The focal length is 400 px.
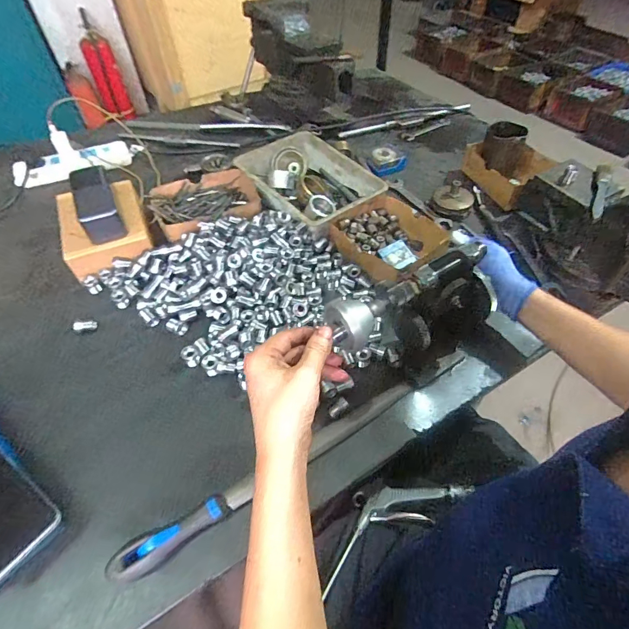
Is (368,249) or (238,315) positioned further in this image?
(368,249)

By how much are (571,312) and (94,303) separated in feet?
2.194

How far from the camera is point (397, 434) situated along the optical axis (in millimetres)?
479

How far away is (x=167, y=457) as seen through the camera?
475 millimetres

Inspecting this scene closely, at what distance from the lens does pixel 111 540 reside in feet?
1.382

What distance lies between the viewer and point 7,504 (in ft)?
1.380

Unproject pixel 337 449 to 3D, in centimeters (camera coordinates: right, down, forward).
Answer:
(2.8, 15.6, 46.6)

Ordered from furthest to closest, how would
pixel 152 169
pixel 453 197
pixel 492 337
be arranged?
pixel 152 169 → pixel 453 197 → pixel 492 337

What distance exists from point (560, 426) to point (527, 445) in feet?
0.379

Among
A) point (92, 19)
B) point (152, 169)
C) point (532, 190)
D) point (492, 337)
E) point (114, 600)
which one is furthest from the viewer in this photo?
point (92, 19)

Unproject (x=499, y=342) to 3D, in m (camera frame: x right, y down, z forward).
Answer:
(0.268, 0.040, 0.562)

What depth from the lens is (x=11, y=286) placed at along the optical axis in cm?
64.6

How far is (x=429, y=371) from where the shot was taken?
52.3 cm

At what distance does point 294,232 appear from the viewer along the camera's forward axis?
2.157 ft

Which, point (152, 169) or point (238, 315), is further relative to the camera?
point (152, 169)

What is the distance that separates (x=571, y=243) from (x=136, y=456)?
703 millimetres

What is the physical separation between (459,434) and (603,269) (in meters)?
0.342

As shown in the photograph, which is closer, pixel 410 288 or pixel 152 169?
pixel 410 288

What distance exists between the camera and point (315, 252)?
0.656 meters

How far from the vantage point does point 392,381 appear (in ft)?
1.681

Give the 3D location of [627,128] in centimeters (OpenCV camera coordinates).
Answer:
(169.5, -100.8, 202.3)

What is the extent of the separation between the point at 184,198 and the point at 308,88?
49.9cm

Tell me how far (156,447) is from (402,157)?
0.720m
